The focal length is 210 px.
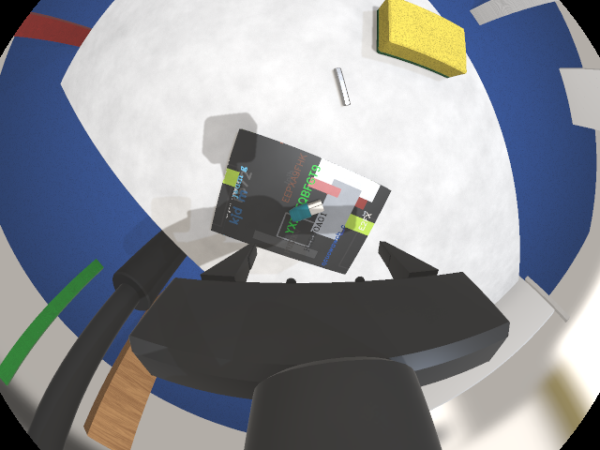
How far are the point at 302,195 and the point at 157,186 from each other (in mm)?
188

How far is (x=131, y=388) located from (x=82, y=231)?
1319 mm

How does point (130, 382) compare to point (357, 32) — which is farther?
point (130, 382)

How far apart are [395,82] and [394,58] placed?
0.031m

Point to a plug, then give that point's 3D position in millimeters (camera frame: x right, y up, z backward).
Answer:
(306,210), at (6, 15, -226)

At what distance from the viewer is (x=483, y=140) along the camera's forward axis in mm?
214

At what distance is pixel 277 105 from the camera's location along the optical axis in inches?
8.01

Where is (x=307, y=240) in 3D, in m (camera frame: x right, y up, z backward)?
(0.008, -0.019, -0.256)

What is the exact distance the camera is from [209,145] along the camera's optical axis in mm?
217

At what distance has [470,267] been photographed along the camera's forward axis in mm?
304

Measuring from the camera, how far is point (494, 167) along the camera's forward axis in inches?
9.05

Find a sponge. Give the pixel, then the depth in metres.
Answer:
(421, 38), 0.136 metres

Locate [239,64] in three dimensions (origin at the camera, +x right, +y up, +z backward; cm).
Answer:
(-6.6, 17.6, -18.1)

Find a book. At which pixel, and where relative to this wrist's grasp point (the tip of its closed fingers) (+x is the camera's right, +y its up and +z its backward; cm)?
(286, 186), offset (-2.9, 5.9, -7.2)

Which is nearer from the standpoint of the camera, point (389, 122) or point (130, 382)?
point (389, 122)

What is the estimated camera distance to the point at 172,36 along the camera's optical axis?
15.5 centimetres

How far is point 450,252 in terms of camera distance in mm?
287

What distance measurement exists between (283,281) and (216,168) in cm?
17.6

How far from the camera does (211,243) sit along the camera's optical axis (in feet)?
0.875
